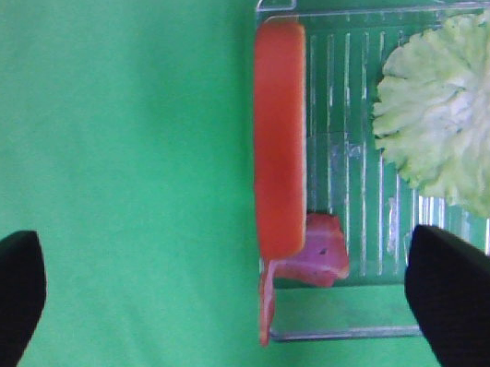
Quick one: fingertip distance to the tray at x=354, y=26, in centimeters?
21.6 centimeters

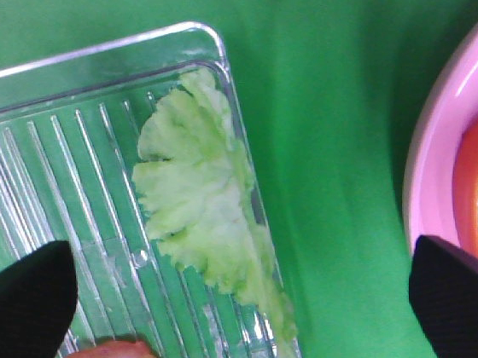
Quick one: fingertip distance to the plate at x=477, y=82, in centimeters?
12.2 centimeters

